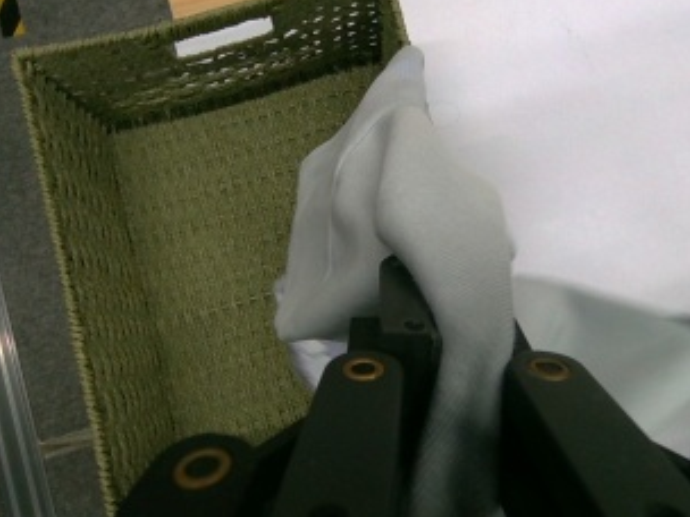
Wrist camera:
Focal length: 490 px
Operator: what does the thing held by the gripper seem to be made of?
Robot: it seems to be made of soft woven fabric.
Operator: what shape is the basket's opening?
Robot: roughly rectangular
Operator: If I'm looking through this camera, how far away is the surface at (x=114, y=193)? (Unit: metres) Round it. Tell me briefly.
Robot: Roughly 0.43 m from the viewpoint.
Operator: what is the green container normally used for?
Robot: it's normally used for storing or carrying things.
